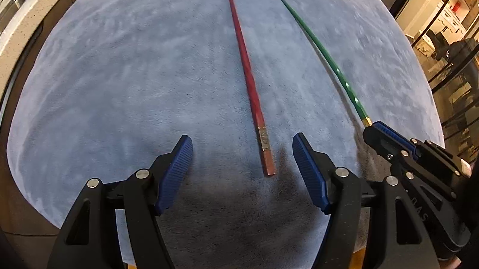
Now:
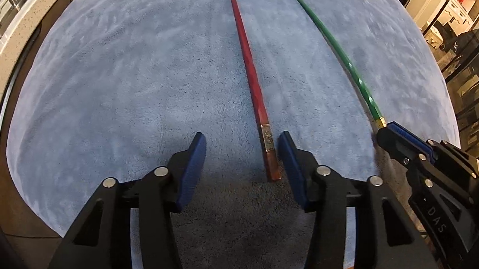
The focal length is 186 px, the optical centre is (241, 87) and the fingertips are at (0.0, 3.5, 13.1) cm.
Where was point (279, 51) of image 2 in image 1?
[275, 63]
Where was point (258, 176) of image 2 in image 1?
[256, 172]
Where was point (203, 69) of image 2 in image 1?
[207, 77]
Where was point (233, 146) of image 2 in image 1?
[234, 146]
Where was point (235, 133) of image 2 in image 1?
[236, 134]
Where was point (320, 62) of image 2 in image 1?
[311, 73]
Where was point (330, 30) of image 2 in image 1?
[323, 43]
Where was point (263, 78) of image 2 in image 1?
[260, 86]
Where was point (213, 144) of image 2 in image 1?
[217, 144]
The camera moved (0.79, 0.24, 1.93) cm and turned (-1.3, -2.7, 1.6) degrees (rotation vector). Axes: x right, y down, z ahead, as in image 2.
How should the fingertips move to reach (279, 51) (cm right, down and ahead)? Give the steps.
Match in image 1: (275, 63)
Lens distortion: small
With the camera's turn undone = (275, 63) rotated by (1.3, 2.7, -1.6) degrees = (284, 57)
Disparity in y = 57 - 51 = 6 px, too small to triangulate
Depth by eye ≈ 16.6 cm
Right of the camera = (x - centre x) · depth / focal length = (279 - 241) · 16.6 / 186 = 3.4 cm
Down from the camera = (y - centre y) · depth / focal length = (51 - 87) · 16.6 / 186 = -3.2 cm
Offset = (right, down, depth) - fingertips = (3.4, -3.2, 16.6) - (0.0, 3.5, 13.1) = (3.4, -6.7, 3.5) cm
Between the fingers? no
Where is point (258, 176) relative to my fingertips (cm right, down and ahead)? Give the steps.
Match in image 1: (256, 172)
Lens distortion: small
With the camera's turn undone = (256, 172) rotated by (1.3, 2.7, -1.6) degrees = (267, 167)
Disparity in x = 267 - 258 = 9 px, too small to triangulate
Depth by eye ≈ 11.3 cm
Right of the camera ≈ 1.2 cm
Down from the camera ≈ 5.9 cm
Offset = (right, down, depth) - fingertips = (1.2, 5.9, 11.3) - (0.0, 3.5, 13.1) = (1.2, 2.4, -1.8) cm
Between the fingers? no
